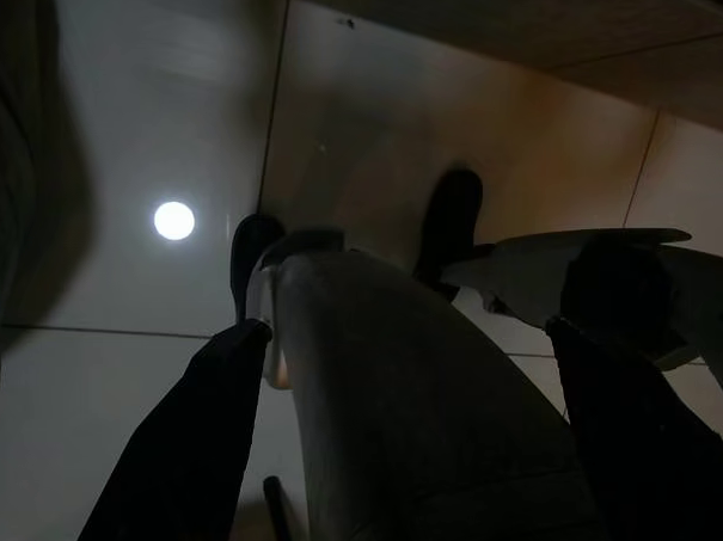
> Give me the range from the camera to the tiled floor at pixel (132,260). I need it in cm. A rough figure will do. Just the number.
54
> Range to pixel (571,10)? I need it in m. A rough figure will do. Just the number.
0.40
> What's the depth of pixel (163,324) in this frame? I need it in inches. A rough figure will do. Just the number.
22
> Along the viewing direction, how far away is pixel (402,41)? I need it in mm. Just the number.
560
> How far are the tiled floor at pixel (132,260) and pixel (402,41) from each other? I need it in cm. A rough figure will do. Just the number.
39
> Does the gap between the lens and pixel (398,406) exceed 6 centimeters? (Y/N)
Y
